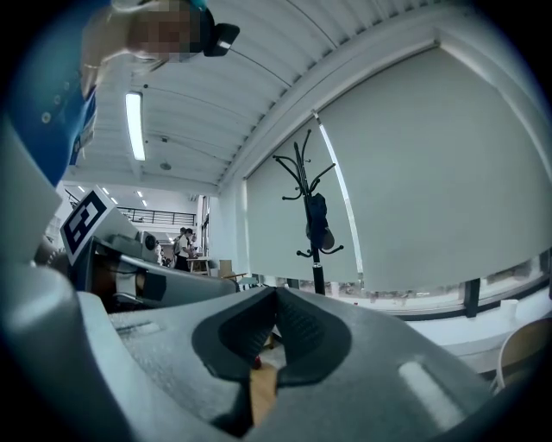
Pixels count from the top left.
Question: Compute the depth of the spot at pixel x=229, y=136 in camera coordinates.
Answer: 184.1 cm.

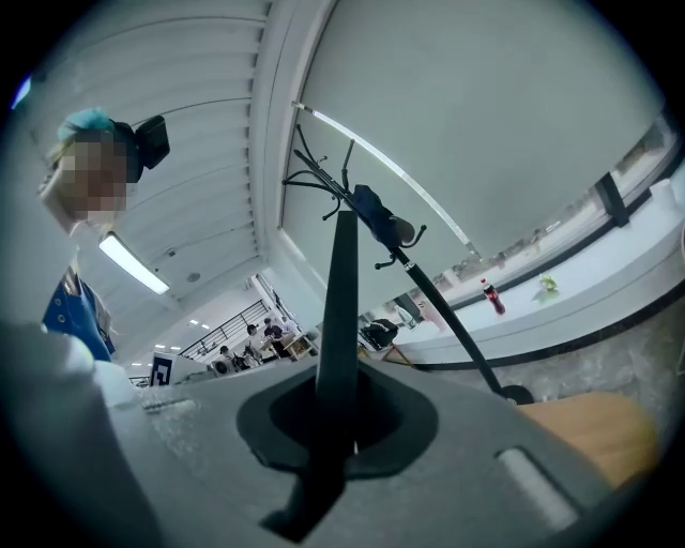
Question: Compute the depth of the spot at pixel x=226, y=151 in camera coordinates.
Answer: 123.0 cm.

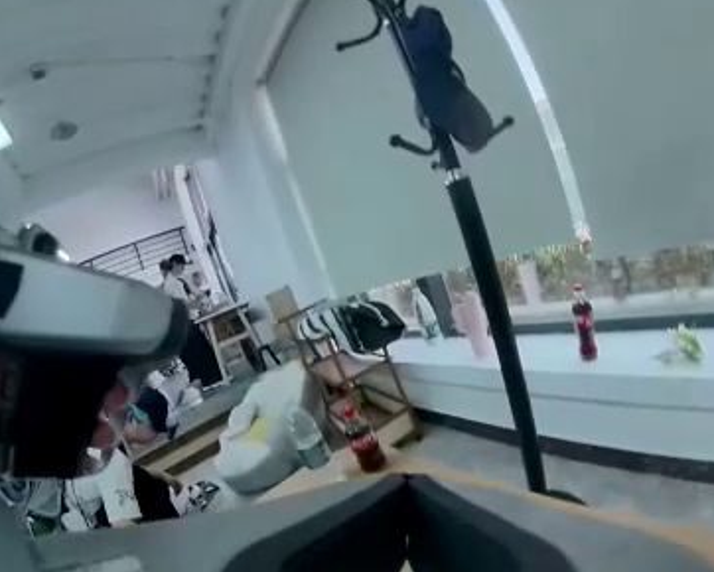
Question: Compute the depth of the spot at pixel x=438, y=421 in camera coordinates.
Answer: 138.9 cm.

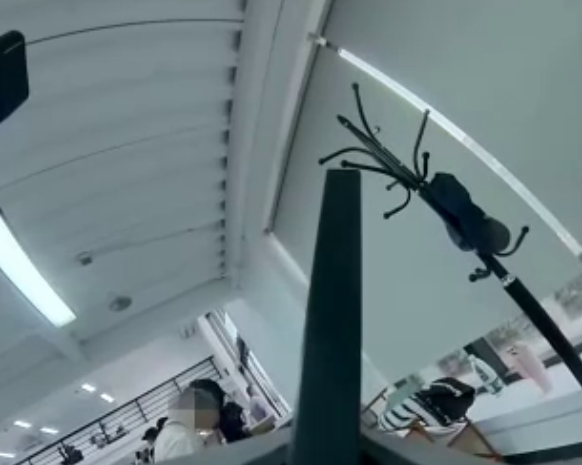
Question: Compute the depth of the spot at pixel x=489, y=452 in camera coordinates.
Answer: 95.7 cm.

